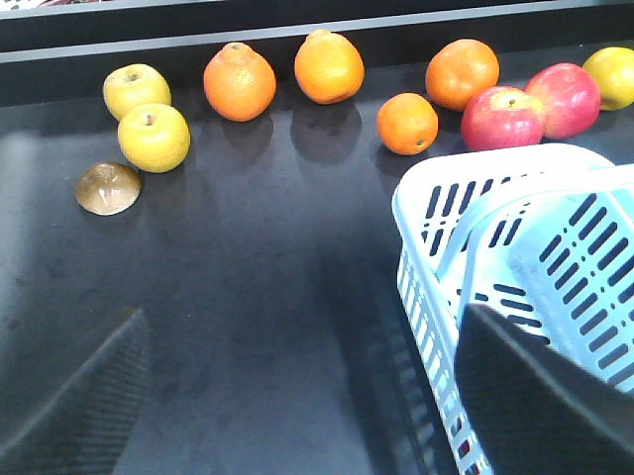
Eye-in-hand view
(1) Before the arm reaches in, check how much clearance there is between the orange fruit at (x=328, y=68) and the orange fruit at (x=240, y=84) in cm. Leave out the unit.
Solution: 2.6
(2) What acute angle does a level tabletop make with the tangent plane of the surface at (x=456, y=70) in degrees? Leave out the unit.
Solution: 49
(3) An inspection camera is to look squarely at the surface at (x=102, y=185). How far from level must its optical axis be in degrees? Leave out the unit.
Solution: 69
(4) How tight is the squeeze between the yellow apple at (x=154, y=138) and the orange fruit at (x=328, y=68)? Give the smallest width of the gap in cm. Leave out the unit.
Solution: 16.1
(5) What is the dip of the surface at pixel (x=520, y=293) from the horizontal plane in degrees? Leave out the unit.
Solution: 0
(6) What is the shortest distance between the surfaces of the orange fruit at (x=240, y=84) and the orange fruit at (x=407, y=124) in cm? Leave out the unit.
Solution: 14.0
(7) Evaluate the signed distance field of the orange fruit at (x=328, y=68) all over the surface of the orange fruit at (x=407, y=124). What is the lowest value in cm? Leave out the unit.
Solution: 5.8
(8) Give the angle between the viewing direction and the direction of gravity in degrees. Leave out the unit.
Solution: 36
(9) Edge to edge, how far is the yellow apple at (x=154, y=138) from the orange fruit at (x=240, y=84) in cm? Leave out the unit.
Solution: 6.0
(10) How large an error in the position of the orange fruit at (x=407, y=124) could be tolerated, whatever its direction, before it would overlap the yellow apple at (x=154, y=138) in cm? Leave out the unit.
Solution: 23.0
